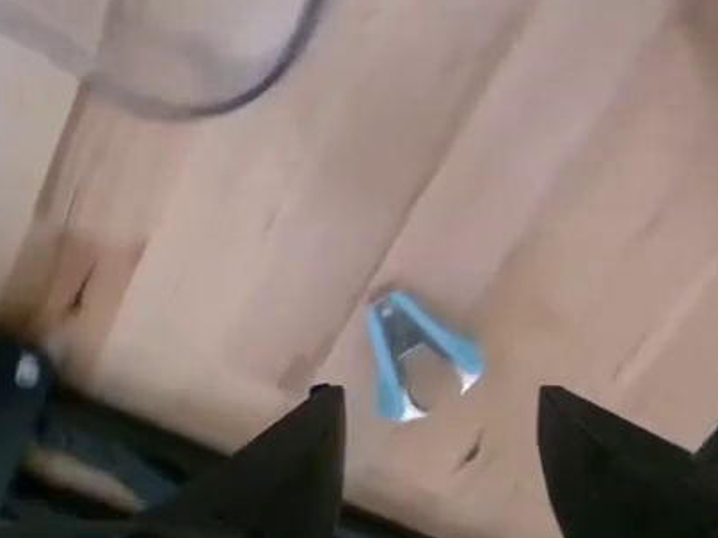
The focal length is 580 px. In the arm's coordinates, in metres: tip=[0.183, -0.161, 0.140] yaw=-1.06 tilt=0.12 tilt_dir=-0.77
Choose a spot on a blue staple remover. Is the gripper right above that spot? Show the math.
Blue staple remover: pixel (406, 329)
Spot straight below the gripper: (381, 258)
Offset right in the image ≈ 0.010 m
Offset up in the image ≈ -0.031 m
Image right, in the arm's axes = (cos(yaw), sin(yaw)) = (cos(-1.06), sin(-1.06)) = (0.489, -0.872)
Image up, in the arm's axes = (-sin(yaw), cos(yaw)) = (0.872, 0.489)
Move = offset right * image right + offset up * image up = 0.010 * (0.489, -0.872) + (-0.031) * (0.872, 0.489) = (-0.022, -0.024) m
Goal = tip + move = (0.183, -0.161) + (-0.022, -0.024) = (0.161, -0.185) m
Length of the move = sqrt((-0.022)^2 + (-0.024)^2) = 0.033 m
Lined up (within 0.02 m)? 0.033 >= 0.02, so no
